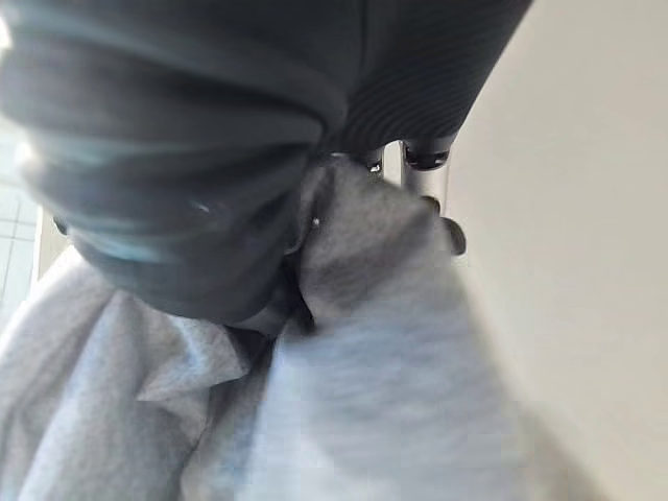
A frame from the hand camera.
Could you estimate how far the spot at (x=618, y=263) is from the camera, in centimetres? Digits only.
38.5
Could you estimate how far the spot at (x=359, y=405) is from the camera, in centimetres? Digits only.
7.4
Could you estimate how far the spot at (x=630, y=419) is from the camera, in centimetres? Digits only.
36.8
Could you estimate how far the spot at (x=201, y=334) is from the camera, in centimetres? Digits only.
8.2
